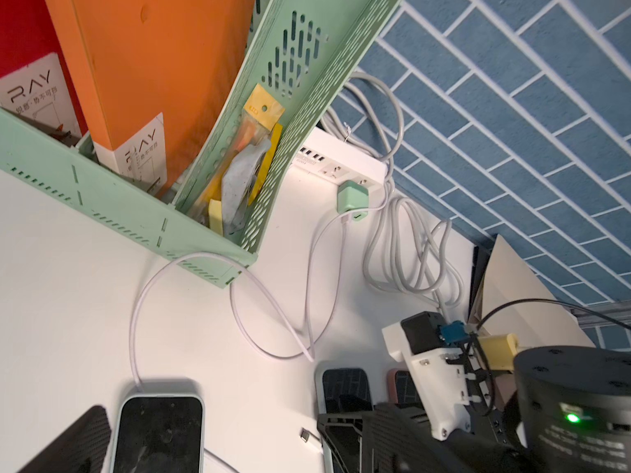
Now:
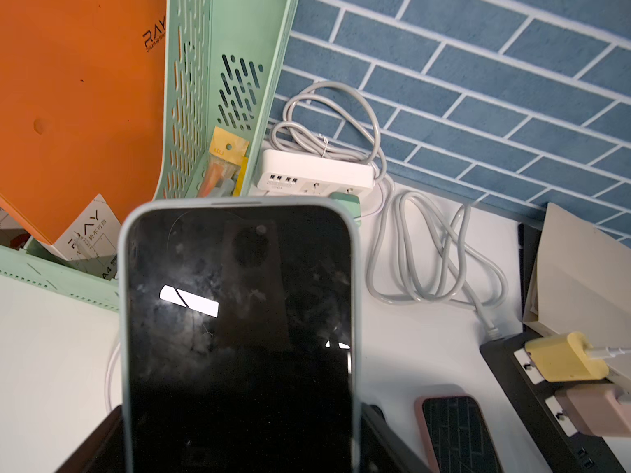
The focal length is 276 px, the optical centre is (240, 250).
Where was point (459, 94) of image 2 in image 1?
[467, 122]
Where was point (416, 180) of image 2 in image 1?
[406, 189]
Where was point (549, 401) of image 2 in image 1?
[483, 383]
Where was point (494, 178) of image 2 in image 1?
[467, 203]
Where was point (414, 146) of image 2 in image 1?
[416, 158]
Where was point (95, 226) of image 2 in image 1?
[148, 146]
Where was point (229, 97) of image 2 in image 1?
[283, 57]
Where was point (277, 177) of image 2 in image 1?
[306, 151]
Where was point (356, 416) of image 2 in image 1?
on the gripper
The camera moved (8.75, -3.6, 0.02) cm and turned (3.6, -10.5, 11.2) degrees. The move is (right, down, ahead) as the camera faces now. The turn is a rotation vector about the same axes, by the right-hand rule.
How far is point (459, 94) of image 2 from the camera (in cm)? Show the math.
Match in image 1: (467, 122)
Lens distortion: small, but non-square pixels can throw off triangulation
Depth: about 36.8 cm
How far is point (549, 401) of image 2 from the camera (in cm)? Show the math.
Match in image 1: (483, 383)
Lens distortion: small, but non-square pixels can throw off triangulation
Depth: about 29.7 cm
